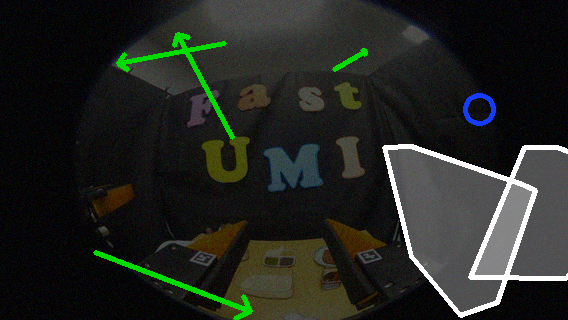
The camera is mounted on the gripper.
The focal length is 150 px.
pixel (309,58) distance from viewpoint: 161.0 cm
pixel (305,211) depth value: 83.8 cm
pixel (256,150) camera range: 85.9 cm
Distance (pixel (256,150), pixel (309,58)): 195.4 cm
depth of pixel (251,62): 176.5 cm
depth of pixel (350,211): 81.1 cm
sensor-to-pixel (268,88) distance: 90.1 cm
